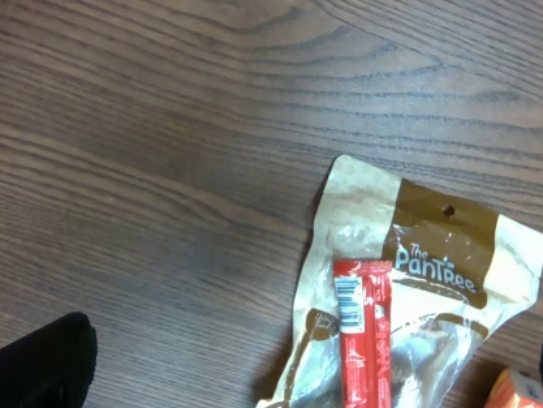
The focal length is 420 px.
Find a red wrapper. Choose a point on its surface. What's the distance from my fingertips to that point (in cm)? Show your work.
Where the fingertips would meet: at (308, 337), depth ≈ 9.5 cm
Red wrapper: at (361, 275), depth ≈ 24.4 cm
Ahead = object depth - fingertip depth = 24.4 - 9.5 = 14.9 cm
Right of the fingertips ≈ 2.9 cm
Down from the fingertips ≈ 1.7 cm
Straight-line distance = √(ahead² + right² + down²) = √(14.9² + 2.9² + 1.7²) = 15.3 cm
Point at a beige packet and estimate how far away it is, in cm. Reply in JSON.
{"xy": [465, 253], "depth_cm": 25.8}
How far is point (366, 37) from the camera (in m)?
0.254
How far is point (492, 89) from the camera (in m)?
0.263
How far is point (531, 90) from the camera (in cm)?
26.5
